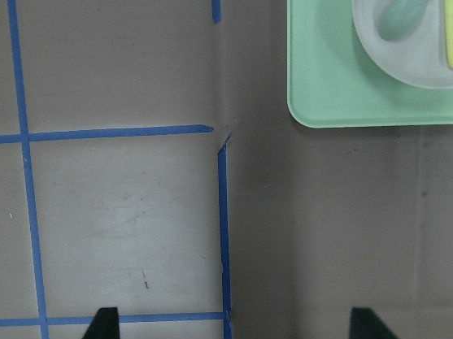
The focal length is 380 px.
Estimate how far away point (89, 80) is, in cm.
45.8
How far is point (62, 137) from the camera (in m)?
0.468
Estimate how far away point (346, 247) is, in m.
0.478
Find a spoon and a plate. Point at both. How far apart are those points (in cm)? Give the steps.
Spoon: pixel (401, 16), depth ≈ 43.5 cm
Plate: pixel (414, 60), depth ≈ 44.2 cm
Offset across the image ≈ 5.2 cm
Depth offset = 44.2 − 43.5 = 0.7 cm
Total distance = √(offset across the image² + depth offset²) = √(5.2² + 0.7²) = 5.2 cm
